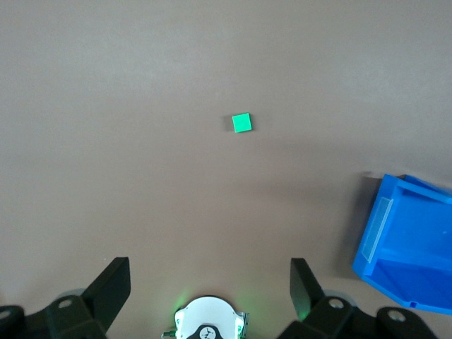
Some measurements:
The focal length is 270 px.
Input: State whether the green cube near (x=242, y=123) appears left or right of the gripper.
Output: right
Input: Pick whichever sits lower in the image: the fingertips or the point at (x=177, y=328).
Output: the point at (x=177, y=328)
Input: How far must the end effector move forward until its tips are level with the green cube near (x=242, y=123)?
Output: 16.5in
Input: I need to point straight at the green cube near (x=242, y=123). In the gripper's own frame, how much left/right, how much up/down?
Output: 1.6in to the right; 5.0in up
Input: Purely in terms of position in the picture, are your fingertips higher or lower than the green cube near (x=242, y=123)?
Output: lower
